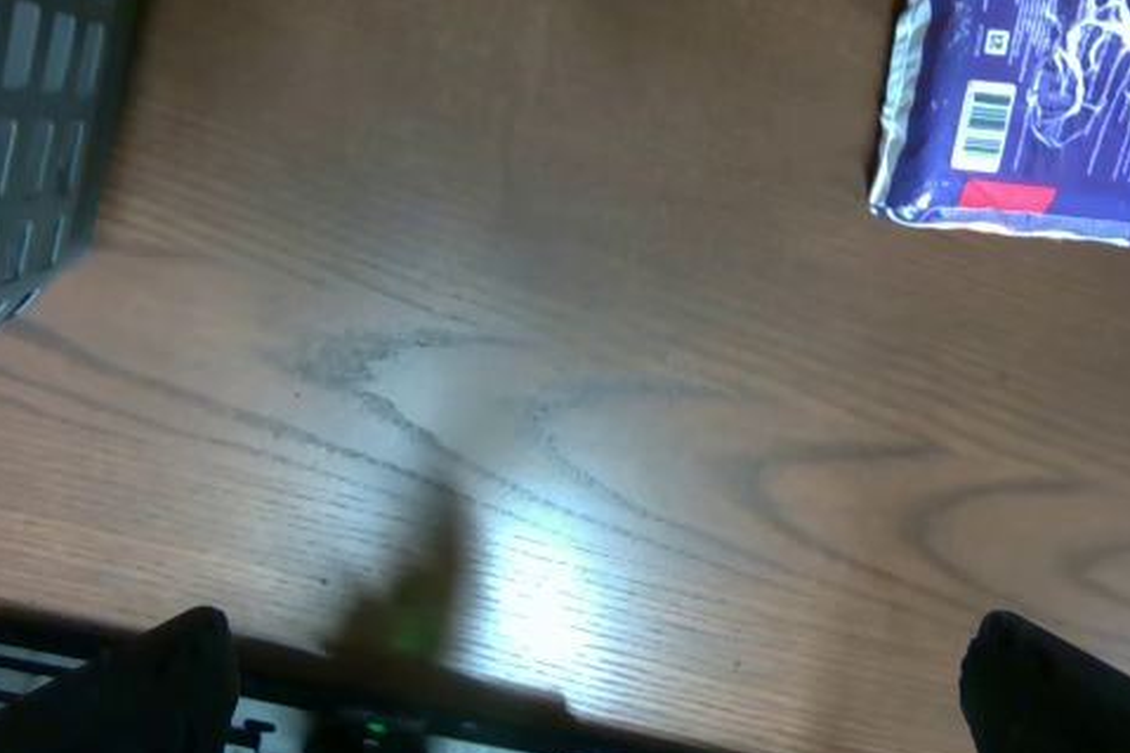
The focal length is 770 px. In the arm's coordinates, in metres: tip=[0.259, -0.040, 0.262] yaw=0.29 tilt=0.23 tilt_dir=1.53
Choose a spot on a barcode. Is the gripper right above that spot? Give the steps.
Barcode: pixel (991, 95)
Where the gripper would land: (548, 317)
Offset right in the picture: about 0.170 m
Offset up in the picture: about 0.093 m
Picture right, in the arm's axes = (cos(yaw), sin(yaw)) = (cos(0.29), sin(0.29)) = (0.958, 0.286)
Picture up, in the arm's axes = (-sin(yaw), cos(yaw)) = (-0.286, 0.958)
Move = offset right * picture right + offset up * picture up = 0.170 * (0.958, 0.286) + 0.093 * (-0.286, 0.958) = (0.136, 0.138) m
Goal = tip + move = (0.259, -0.040) + (0.136, 0.138) = (0.395, 0.098) m
Length of the move = sqrt(0.136^2 + 0.138^2) = 0.194 m
Lined up (within 0.02 m)? 0.194 >= 0.02, so no
